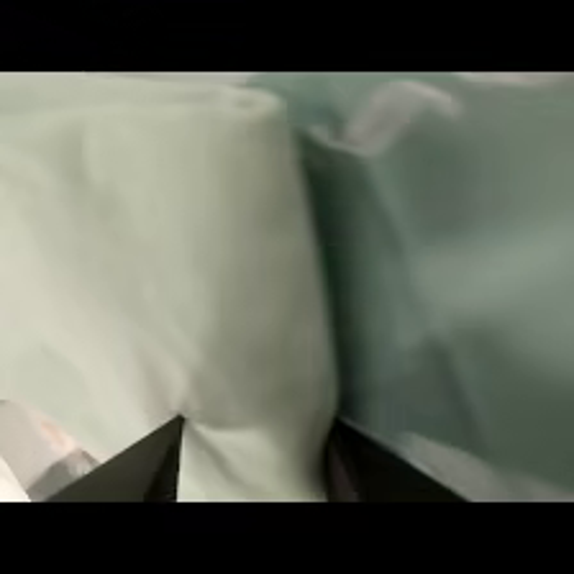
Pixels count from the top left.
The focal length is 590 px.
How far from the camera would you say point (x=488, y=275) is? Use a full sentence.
The camera sees point (x=488, y=275) at a depth of 11 centimeters.
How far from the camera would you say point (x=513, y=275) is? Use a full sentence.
The camera sees point (x=513, y=275) at a depth of 11 centimeters.
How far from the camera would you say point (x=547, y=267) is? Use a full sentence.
The camera sees point (x=547, y=267) at a depth of 10 centimeters.
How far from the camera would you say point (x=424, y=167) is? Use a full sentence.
The camera sees point (x=424, y=167) at a depth of 11 centimeters.
